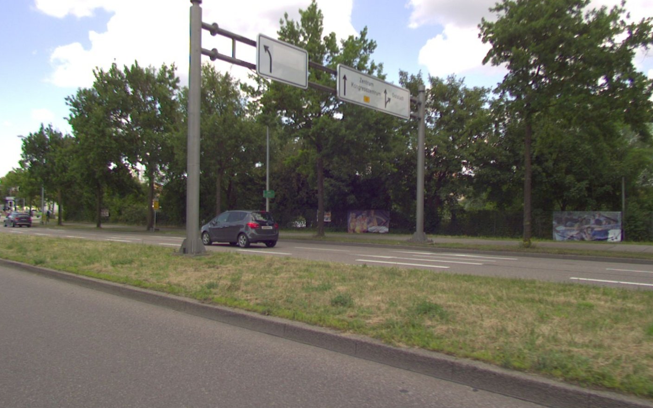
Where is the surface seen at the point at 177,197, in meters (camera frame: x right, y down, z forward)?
(-14.23, -0.62, 43.82)

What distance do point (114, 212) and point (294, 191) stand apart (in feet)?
93.9

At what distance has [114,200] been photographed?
53.3m

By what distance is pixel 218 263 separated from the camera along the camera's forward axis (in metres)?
11.1

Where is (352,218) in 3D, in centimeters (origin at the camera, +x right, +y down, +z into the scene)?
(190, 104, 3418)

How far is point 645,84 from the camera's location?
14.4 meters

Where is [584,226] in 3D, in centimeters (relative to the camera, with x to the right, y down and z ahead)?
(1468, 127, 2658)

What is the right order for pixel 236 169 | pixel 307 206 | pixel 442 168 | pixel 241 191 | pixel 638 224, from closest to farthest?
pixel 638 224
pixel 442 168
pixel 236 169
pixel 307 206
pixel 241 191

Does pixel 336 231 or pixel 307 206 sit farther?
pixel 307 206

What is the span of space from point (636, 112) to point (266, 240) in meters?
14.0

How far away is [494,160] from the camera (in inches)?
1083

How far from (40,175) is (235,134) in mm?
32861

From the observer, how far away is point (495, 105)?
62.7 ft

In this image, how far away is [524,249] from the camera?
18.1 metres

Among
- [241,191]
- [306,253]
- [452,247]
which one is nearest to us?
[306,253]

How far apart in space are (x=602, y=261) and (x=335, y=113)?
12600 mm

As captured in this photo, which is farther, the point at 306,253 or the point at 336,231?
the point at 336,231

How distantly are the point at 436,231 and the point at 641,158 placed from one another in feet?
43.3

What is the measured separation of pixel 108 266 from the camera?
9.95m

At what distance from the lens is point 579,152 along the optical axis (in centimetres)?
2634

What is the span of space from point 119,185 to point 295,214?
19030 millimetres

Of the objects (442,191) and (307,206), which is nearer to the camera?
(442,191)

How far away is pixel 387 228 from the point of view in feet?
107
